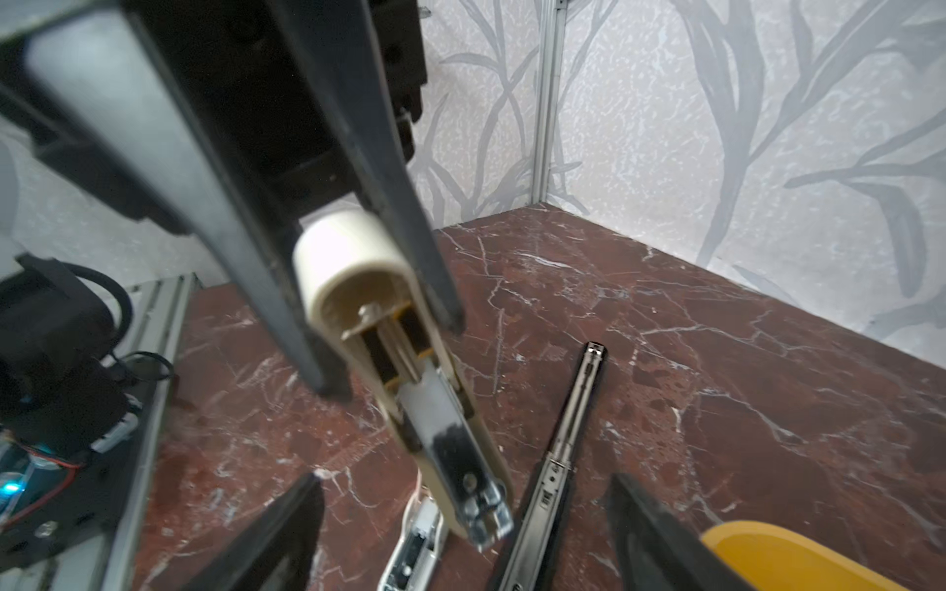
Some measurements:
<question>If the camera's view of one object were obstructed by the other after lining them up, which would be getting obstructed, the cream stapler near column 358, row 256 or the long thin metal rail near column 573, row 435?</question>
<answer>The long thin metal rail.</answer>
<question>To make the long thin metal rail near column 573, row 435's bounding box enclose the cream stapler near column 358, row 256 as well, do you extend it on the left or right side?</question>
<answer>Left.</answer>
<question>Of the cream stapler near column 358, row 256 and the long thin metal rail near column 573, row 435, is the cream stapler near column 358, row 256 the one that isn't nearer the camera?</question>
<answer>No.</answer>
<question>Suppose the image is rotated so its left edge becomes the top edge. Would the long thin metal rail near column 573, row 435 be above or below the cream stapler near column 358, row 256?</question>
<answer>Below.</answer>
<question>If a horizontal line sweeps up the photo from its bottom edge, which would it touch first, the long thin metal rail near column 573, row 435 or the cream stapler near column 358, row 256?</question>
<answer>The long thin metal rail.</answer>
